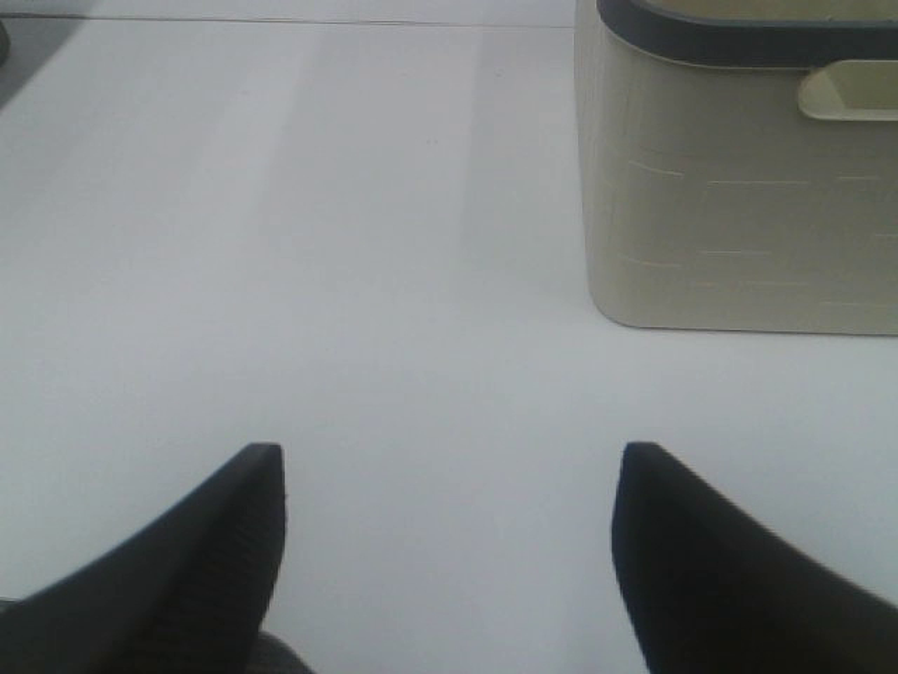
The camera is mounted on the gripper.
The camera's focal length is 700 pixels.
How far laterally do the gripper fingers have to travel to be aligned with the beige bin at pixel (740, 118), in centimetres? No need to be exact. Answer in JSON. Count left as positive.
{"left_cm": -12}

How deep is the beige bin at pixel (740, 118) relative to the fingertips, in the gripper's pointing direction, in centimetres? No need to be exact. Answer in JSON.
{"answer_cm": 20}

